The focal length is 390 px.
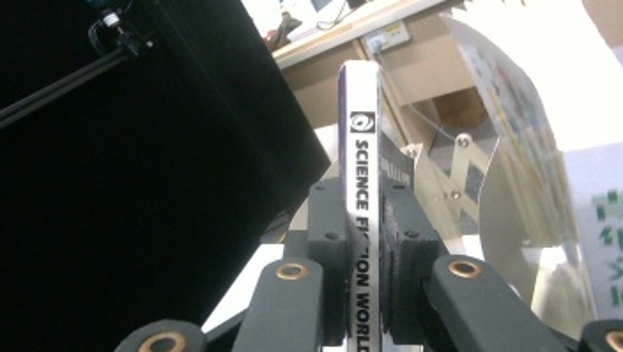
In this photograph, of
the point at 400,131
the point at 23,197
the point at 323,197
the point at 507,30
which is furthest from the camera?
the point at 400,131

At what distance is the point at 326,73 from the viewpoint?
5.556 ft

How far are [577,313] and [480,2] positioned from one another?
10.05 inches

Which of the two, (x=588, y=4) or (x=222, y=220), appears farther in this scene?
(x=222, y=220)

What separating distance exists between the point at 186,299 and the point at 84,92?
0.769 meters

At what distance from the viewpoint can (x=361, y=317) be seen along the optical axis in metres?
0.087

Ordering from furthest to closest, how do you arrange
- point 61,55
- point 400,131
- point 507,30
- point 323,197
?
point 400,131, point 61,55, point 507,30, point 323,197

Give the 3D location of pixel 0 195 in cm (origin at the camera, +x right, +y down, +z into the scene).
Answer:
(-80.3, 5.1, 100.9)

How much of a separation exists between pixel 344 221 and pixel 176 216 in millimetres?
1408

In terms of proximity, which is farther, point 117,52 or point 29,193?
point 117,52

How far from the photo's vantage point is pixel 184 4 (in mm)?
1322

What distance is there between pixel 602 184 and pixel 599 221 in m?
0.012

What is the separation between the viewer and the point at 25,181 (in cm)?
105.5

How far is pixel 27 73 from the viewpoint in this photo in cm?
110.7

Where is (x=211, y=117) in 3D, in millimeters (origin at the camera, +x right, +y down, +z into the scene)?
(-399, -232, 1553)

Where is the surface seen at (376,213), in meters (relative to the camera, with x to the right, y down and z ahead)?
(0.015, 0.009, 0.088)

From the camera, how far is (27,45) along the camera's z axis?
1116mm

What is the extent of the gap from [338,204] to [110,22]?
1.407 metres

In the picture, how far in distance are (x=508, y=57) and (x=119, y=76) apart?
1.373m

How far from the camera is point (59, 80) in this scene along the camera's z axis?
1147 millimetres

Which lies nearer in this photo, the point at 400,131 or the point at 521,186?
the point at 521,186

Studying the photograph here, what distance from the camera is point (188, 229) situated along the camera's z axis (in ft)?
4.684

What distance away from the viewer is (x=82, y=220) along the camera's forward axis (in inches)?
45.42
